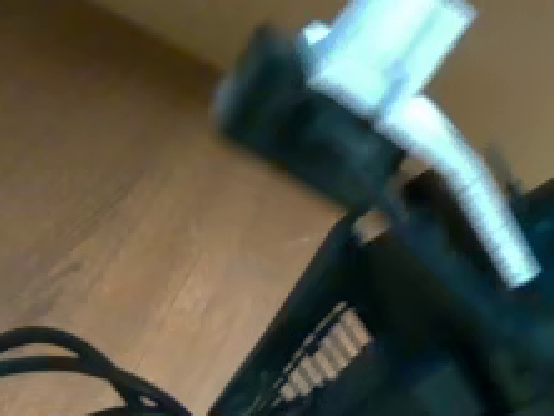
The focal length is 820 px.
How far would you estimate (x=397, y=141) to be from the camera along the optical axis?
0.601 feet

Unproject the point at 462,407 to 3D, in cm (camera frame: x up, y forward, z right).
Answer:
(-4.5, 17.9, 4.3)

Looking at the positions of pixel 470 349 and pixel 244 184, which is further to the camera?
pixel 244 184

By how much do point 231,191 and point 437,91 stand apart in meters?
0.264

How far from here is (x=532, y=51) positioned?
83.8cm

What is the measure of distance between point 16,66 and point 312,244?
0.315 metres

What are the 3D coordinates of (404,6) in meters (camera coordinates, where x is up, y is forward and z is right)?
(0.044, 0.183, 0.029)

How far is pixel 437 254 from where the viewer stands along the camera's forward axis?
0.644ft

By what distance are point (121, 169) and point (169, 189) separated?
44 millimetres

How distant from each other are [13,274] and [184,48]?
41.4 centimetres

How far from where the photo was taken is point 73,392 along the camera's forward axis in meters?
0.553

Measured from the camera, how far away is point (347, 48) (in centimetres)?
18.0

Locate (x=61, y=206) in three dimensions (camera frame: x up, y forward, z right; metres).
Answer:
(-0.001, 0.680, -0.170)

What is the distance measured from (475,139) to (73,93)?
0.423 meters

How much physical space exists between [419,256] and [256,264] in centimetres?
53.2

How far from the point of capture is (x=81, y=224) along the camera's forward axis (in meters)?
0.675

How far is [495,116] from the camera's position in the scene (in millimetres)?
889

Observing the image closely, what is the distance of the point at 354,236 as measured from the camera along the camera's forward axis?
0.773ft

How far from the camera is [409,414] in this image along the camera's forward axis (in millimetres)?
179
